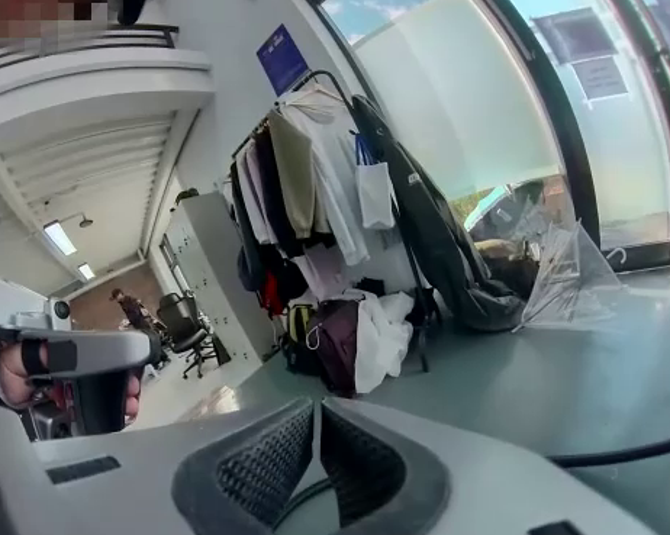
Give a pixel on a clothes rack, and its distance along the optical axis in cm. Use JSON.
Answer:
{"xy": [321, 206], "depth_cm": 91.8}

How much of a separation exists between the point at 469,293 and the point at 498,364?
332 millimetres

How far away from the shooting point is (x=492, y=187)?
1.197 m

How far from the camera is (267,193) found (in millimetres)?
1030

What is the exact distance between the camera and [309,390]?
42.20 inches

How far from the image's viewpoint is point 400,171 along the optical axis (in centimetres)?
89.0

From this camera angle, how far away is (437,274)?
98.9cm

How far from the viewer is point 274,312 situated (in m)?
1.601

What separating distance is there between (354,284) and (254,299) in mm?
1078

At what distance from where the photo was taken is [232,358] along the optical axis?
8.006 feet

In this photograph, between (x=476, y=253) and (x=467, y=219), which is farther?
(x=467, y=219)

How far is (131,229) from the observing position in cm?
351.8

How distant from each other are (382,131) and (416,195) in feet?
1.047

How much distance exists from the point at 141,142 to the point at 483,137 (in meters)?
3.194

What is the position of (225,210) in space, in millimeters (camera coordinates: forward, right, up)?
(2004, -1066, 579)

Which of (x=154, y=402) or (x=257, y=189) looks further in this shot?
(x=154, y=402)

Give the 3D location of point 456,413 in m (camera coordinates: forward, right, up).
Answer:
(0.647, 0.454, -0.517)
